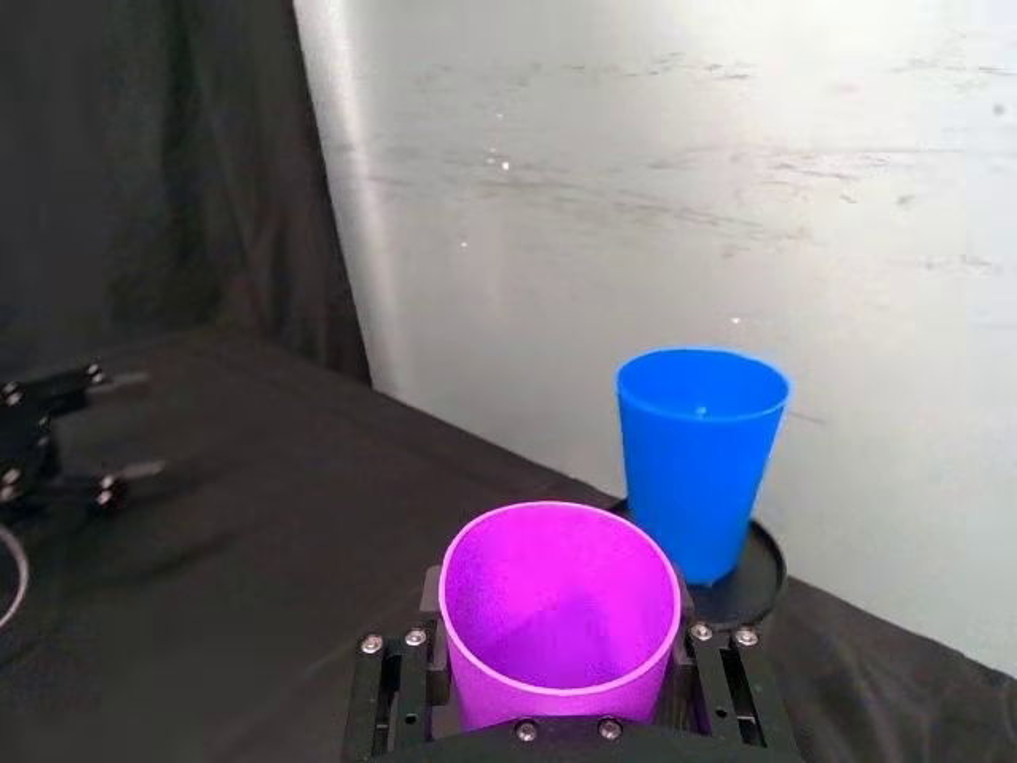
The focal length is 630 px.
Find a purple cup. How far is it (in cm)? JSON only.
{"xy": [560, 596], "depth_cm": 16.4}
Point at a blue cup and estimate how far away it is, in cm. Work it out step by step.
Pixel: (693, 484)
Opposite edges: (623, 441), (760, 482)
Span in pixels = √((760 − 623)² + (482 − 441)²) = 143 px
Physical span ≈ 5.2 cm
Distance from the camera = focal length × physical span ÷ span in pixels = 630 × 5.2 ÷ 143 = 22.9 cm
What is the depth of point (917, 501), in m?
0.59
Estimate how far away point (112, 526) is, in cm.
44.8
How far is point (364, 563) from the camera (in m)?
0.41
